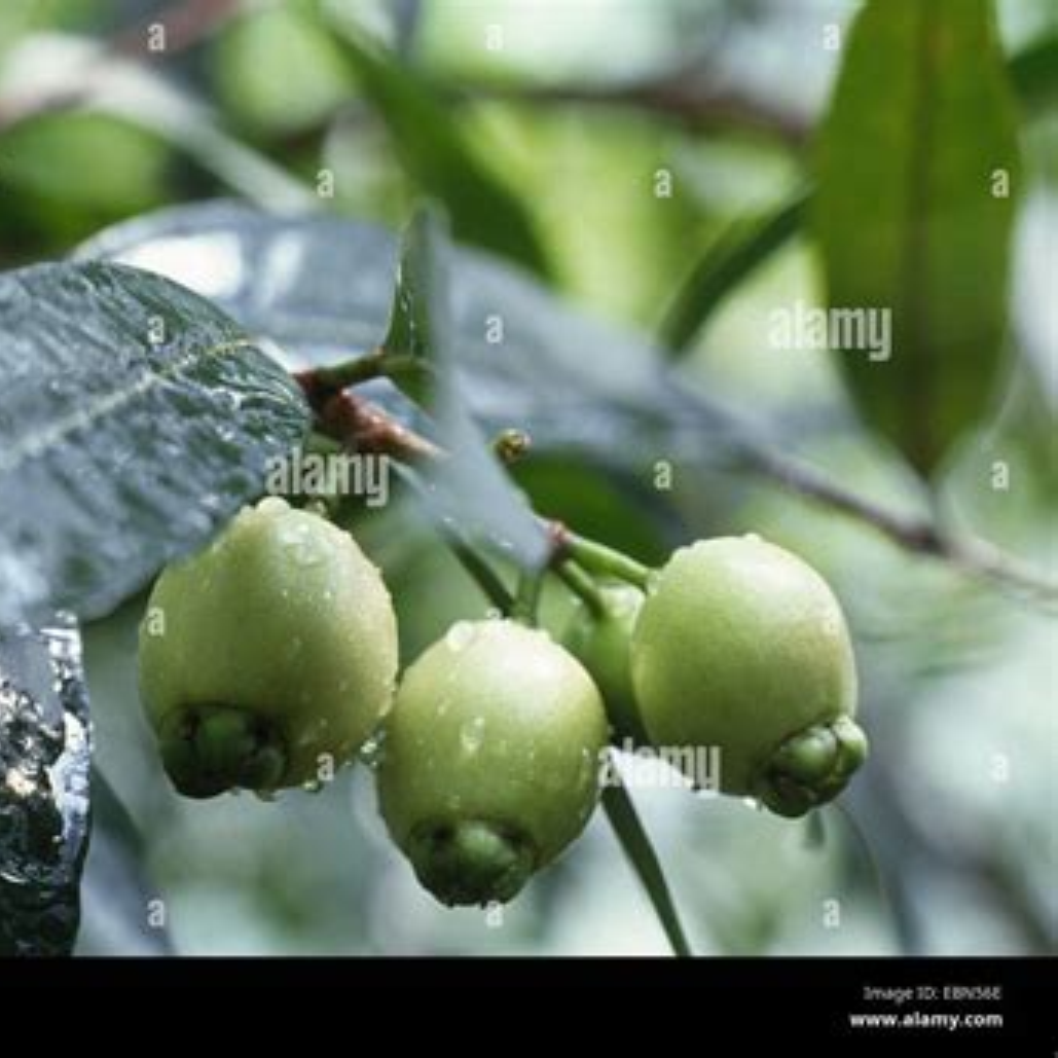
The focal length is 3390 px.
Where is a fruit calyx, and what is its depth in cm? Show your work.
Position in the image: (470, 862)
Edge pixels: (408, 855), (535, 868)
Span in pixels = √((535 - 408)² + (868 - 855)²) = 128 px
Actual span ≈ 1.8 cm
Depth = focal length · actual span / span in pixels = 3390 · 1.8 / 128 = 47.7 cm
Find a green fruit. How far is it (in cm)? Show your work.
Position in the image: (266, 655)
Edge pixels: (202, 794), (328, 522)
Span in pixels = √((328 - 202)² + (794 - 522)²) = 300 px
Actual span ≈ 4.1 cm
Depth = focal length · actual span / span in pixels = 3390 · 4.1 / 300 = 46.3 cm
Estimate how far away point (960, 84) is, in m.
0.618
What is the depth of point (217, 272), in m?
0.584
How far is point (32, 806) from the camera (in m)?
0.466
